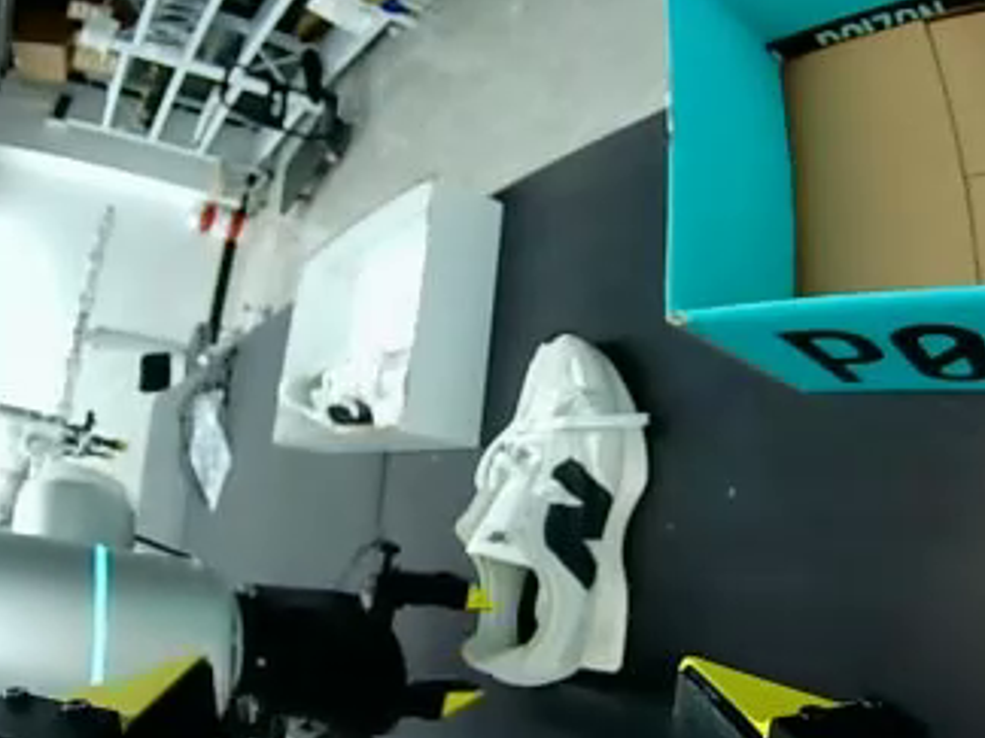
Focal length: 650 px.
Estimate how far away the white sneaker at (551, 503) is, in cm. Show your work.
Actual size ~ 27.3 cm
Edges: (528, 683), (573, 337)
Apparent size = sqrt((573 - 528)**2 + (683 - 337)**2) = 349 px
Depth = focal length * actual size / apparent size = 650 * 27.3 / 349 = 50.8 cm
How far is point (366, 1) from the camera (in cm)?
285.5
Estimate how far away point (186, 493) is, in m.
1.867
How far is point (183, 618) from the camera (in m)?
0.307
